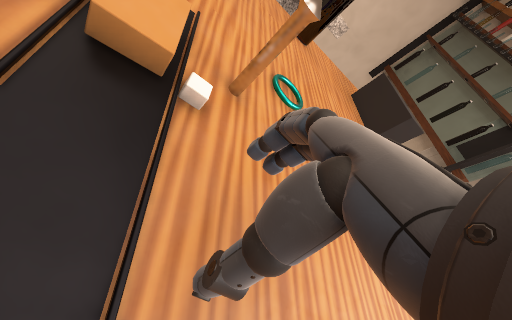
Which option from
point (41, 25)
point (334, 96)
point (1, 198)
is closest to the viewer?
point (1, 198)

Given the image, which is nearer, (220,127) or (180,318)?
(180,318)

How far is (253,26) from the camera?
50.2cm

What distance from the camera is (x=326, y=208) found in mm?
68

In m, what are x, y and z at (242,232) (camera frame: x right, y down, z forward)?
(-0.013, 0.071, 0.211)

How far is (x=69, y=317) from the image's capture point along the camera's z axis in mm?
112

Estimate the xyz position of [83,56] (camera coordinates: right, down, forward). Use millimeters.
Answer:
(-147, -88, 184)

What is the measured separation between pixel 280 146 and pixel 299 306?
0.550 ft

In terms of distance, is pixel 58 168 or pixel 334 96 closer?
pixel 58 168

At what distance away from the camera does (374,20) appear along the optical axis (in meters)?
3.584

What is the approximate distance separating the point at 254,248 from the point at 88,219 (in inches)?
4.63

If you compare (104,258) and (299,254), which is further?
(104,258)

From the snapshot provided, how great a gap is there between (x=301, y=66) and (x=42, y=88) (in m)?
0.585

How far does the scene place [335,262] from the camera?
29.1 centimetres

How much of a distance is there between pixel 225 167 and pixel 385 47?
16.082ft

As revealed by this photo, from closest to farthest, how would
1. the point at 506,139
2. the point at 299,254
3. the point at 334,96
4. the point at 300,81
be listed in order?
the point at 299,254
the point at 300,81
the point at 334,96
the point at 506,139

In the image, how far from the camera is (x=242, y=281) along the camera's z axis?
9.1cm

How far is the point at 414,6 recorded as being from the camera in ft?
11.264

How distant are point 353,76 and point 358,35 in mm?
837

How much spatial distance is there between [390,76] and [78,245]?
16.445 ft

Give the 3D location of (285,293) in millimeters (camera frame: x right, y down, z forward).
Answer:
(29, 131, 212)

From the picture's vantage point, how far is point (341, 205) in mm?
67

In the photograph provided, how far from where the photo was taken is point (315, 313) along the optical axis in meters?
0.226
